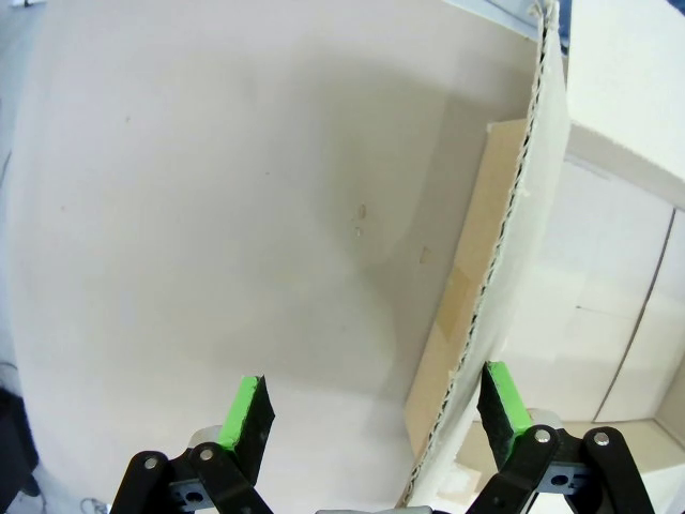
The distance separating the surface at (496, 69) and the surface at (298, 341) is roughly 261 mm.
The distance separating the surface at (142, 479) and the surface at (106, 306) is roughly 257 mm.
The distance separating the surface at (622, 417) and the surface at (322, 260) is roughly 401 mm.
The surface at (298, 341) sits 304 mm from the camera.
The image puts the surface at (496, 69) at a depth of 248 mm.
